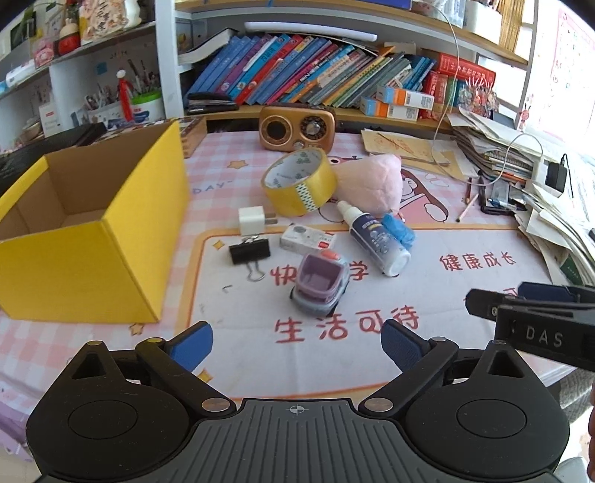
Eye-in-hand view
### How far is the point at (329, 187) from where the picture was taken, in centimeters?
32.4

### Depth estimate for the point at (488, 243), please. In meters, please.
0.327

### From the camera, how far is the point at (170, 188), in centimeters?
27.9

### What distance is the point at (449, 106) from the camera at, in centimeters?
60.7

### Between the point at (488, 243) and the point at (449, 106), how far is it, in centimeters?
51.0

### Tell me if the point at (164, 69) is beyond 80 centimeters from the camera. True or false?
False

